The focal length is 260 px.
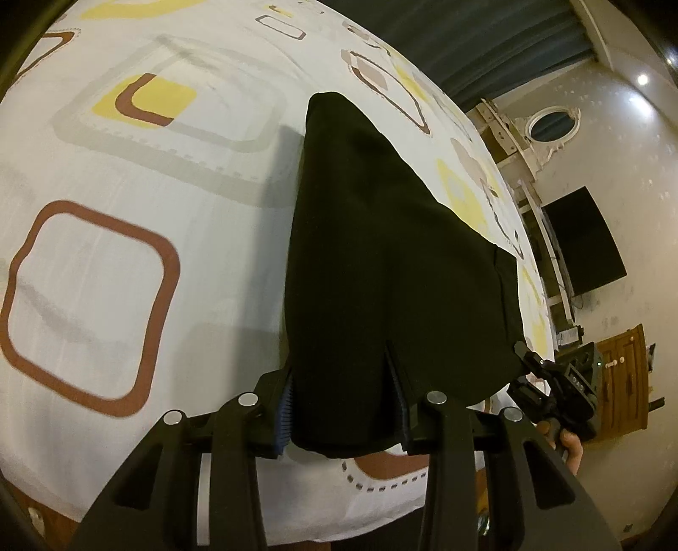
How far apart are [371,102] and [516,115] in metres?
3.24

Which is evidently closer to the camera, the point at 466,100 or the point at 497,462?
the point at 497,462

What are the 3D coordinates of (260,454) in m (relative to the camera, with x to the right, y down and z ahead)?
(-0.024, 0.050, 0.061)

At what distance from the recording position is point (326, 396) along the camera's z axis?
90 millimetres

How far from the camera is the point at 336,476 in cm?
12.9

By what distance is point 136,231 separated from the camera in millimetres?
107

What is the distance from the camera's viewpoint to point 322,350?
94 millimetres

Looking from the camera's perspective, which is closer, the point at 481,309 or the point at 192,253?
the point at 192,253

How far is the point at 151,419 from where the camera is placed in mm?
84

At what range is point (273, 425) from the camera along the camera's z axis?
0.07m

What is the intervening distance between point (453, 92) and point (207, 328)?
336.2 cm

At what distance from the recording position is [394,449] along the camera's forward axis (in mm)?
161

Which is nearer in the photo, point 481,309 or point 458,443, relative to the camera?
point 458,443

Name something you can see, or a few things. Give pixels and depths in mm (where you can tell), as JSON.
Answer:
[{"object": "bed", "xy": [127, 263], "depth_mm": 100}, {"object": "oval mirror", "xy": [551, 127]}, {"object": "black pants", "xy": [382, 254]}, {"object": "dark screen", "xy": [581, 242]}]

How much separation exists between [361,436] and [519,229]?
103.9cm

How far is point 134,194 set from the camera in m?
0.11

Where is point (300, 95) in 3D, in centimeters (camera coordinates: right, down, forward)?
(-4.9, -21.8, 24.2)

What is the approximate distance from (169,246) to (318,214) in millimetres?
84
